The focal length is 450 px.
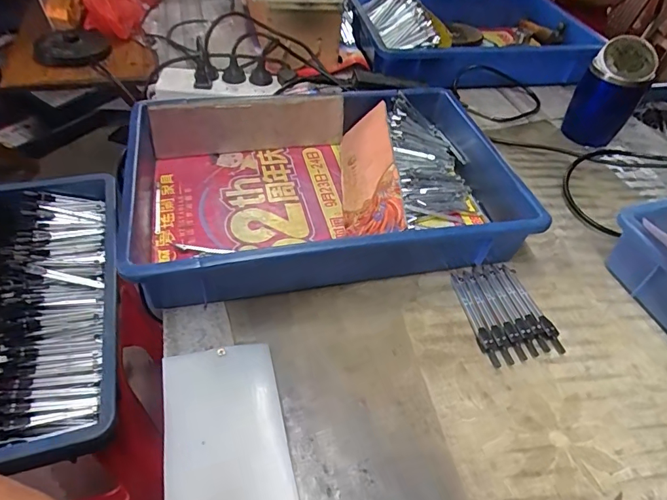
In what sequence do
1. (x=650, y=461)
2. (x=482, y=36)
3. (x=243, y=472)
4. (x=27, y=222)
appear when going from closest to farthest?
(x=243, y=472), (x=650, y=461), (x=27, y=222), (x=482, y=36)

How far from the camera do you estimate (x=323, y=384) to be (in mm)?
400

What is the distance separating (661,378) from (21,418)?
2.117 ft

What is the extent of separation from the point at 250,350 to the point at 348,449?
119 millimetres

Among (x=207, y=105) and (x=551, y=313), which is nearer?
(x=551, y=313)

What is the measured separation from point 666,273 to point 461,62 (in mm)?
451

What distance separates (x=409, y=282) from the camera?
1.607 feet

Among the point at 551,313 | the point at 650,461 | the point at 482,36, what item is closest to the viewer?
the point at 650,461

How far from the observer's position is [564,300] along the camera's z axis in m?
0.487

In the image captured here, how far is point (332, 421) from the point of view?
37.9cm

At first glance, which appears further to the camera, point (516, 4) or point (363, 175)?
point (516, 4)

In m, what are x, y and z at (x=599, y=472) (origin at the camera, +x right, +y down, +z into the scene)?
(0.220, 0.184, 0.370)

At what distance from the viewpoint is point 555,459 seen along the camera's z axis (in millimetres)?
376

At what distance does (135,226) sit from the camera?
0.494m

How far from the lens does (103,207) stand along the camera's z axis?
2.224ft

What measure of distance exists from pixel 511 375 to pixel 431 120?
1.190 ft

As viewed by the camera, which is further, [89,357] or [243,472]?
[89,357]

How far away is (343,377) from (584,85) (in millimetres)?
550

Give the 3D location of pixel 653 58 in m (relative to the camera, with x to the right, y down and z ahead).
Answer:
(0.425, -0.254, 0.594)

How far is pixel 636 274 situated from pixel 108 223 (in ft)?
2.248

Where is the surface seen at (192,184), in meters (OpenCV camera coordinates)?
(-0.171, -0.079, 0.546)

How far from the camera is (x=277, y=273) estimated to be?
1.382ft

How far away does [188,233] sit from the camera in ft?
1.610
